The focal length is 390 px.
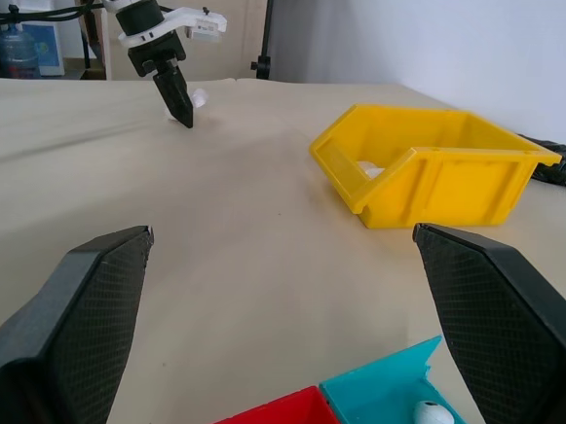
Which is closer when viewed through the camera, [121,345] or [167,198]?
[121,345]

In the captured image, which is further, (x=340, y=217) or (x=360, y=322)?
(x=340, y=217)

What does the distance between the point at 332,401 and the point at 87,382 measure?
11.8 cm

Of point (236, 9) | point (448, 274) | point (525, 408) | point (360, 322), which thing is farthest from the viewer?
point (236, 9)

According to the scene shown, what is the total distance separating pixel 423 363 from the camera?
0.641 ft

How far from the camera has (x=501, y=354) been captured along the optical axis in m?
0.069

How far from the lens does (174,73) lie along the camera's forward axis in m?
0.442

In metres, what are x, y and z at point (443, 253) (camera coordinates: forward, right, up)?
(0.091, 0.037, -0.010)

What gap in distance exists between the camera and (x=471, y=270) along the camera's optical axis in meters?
0.078

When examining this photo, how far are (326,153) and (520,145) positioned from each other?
0.590 ft

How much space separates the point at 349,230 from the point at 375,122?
5.43 inches

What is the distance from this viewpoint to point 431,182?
1.061ft

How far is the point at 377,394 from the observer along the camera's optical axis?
0.190 meters

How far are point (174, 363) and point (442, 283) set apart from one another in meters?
0.156

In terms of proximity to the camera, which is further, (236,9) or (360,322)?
(236,9)

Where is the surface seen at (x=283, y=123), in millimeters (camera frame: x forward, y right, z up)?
(571, 0, 132)

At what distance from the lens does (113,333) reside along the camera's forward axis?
0.073 metres

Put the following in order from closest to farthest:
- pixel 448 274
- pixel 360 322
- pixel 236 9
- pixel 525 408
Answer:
pixel 525 408, pixel 448 274, pixel 360 322, pixel 236 9

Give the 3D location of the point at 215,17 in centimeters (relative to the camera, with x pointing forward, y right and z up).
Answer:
(44.6, -7.9, 22.8)

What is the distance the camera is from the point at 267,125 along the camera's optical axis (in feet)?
1.800

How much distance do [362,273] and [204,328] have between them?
129 millimetres

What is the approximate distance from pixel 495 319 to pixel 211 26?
45.2cm

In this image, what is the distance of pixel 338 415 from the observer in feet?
0.499
